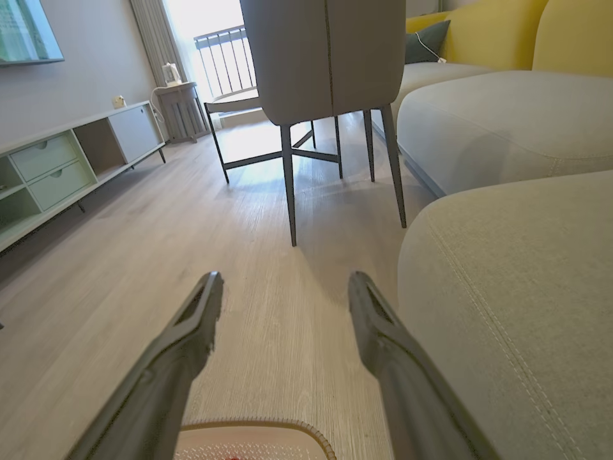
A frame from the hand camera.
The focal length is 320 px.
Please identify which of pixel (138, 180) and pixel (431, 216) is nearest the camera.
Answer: Pixel (431, 216).
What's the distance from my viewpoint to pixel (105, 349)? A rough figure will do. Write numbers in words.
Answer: Eight hundred twenty-seven millimetres.
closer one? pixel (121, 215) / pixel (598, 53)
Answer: Pixel (598, 53).
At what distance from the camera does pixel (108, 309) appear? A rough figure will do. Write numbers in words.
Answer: Nine hundred eighty-five millimetres.
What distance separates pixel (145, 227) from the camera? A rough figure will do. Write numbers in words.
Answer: One thousand five hundred twenty-one millimetres.
